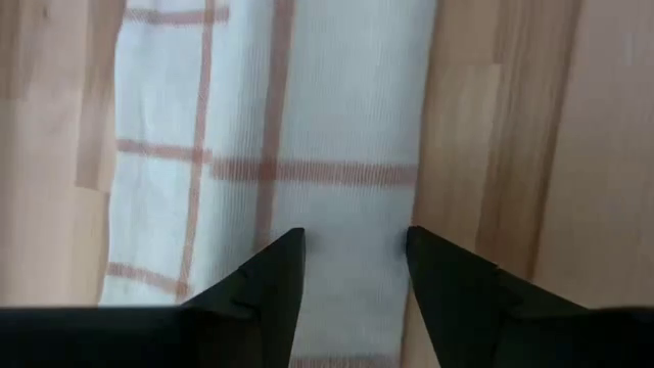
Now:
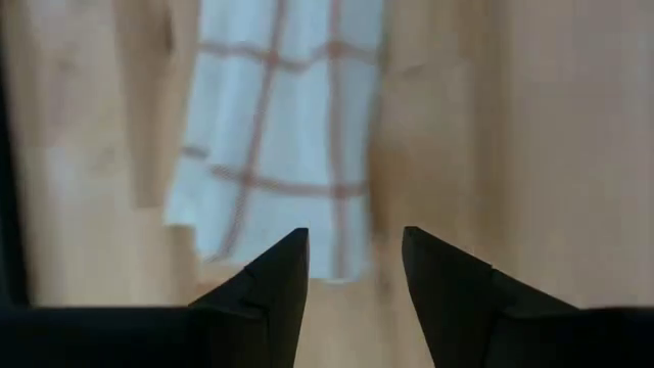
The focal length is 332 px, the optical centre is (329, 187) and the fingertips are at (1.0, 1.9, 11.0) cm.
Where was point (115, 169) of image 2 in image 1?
[66, 138]
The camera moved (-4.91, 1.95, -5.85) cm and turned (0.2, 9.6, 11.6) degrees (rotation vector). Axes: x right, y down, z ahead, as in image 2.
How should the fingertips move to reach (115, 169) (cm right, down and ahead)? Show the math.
Same point in image 1: (66, 138)
Lens distortion: small
Without the rotation = (66, 138) rotated by (-0.2, -9.6, -11.6) degrees = (-45, 200)
Shift in x = -45 − 115 = -160 px
Pixels from centre = -45 − 329 = -374 px
Depth = (focal length × move right − pixels from centre × move ahead) / shift = (332 × (-4.91) − (-374) × (-5.85)) / (-160) = (-1630.12 − 2187.9) / (-160) = -3818.02 / (-160) = 23.9 cm
Right of the camera ≈ -15.6 cm
Down from the camera ≈ -1.3 cm
Offset = (right, down, depth) − fingertips = (-15.6, -1.3, 23.9) − (1.0, 1.9, 11.0) = (-16.6, -3.2, 12.9) cm
Between the fingers? no
